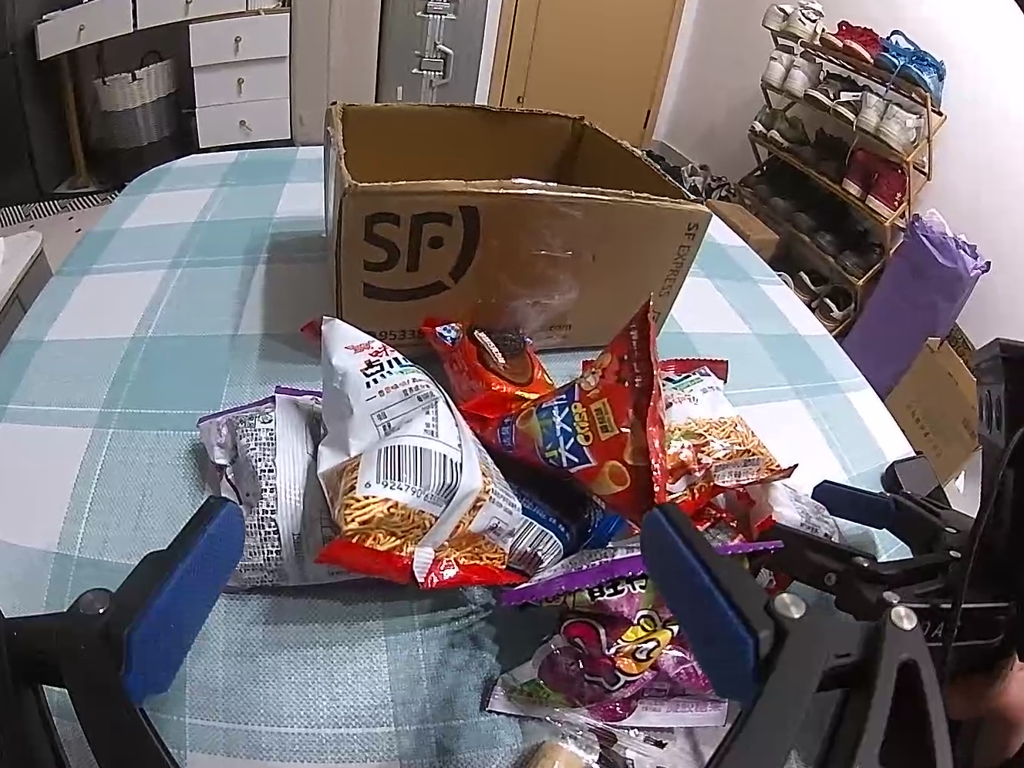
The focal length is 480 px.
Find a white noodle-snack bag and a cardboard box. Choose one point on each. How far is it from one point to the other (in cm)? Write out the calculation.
White noodle-snack bag: at (422, 506), depth: about 12.6 cm
Cardboard box: at (495, 217), depth: about 20.9 cm
Difference in the image plane: about 11.0 cm
Depth difference = 20.9 - 12.6 = 8.3 cm
Distance = sqrt(difference in the image plane^2 + depth difference^2) = sqrt(11.0^2 + 8.3^2) = 13.8 cm
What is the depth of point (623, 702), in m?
0.134
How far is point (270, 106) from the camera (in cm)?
142.2
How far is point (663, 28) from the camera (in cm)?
180.6
